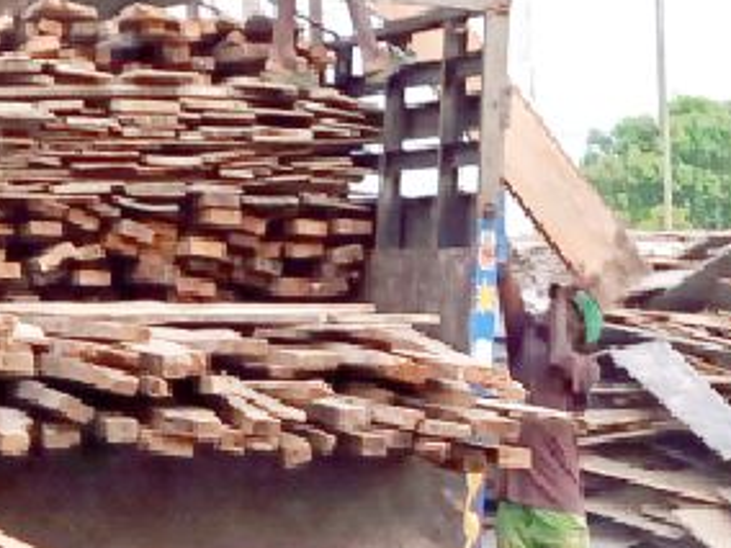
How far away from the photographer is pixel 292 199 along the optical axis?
856 cm

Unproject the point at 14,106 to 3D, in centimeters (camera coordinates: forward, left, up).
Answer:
(802, 131, 62)

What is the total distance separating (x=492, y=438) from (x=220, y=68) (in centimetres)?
215

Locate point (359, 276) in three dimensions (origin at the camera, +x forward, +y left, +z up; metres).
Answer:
(8.87, 0.03, -0.01)

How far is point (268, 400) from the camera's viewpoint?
697 cm

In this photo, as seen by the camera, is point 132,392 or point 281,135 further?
point 281,135

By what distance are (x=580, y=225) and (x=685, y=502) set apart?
119 inches

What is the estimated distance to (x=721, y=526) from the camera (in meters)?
12.0

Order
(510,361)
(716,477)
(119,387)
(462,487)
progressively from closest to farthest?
(119,387), (462,487), (510,361), (716,477)

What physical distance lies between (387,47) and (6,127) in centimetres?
159

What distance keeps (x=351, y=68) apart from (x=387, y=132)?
0.43 meters

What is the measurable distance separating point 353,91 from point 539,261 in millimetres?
7896

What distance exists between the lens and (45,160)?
812cm

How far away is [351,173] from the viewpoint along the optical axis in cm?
875

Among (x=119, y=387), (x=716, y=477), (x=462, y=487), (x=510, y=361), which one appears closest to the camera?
(x=119, y=387)

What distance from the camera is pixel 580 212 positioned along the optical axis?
9822 mm

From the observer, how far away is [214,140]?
838 centimetres

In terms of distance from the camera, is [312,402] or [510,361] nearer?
[312,402]

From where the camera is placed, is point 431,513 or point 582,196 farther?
point 582,196

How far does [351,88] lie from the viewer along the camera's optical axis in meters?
9.04

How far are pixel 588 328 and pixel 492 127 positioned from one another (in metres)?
1.86

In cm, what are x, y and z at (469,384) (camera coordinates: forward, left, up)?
(745, -37, -39)

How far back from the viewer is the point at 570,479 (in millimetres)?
9128
